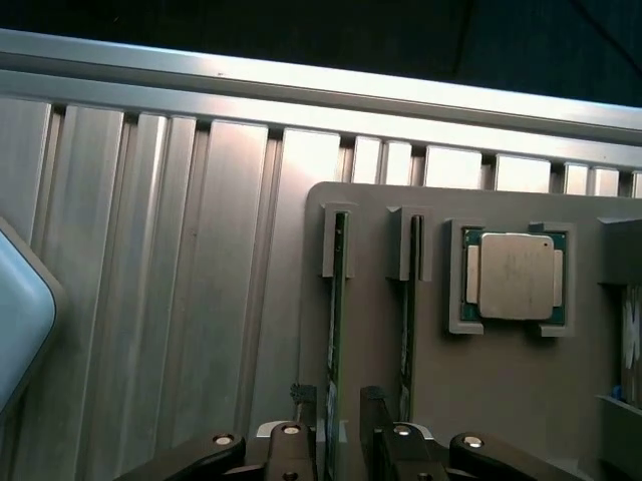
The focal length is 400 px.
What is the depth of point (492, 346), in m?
0.206
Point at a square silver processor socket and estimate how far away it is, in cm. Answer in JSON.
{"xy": [516, 261], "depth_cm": 19.5}
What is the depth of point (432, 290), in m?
0.206
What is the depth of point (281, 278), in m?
0.213
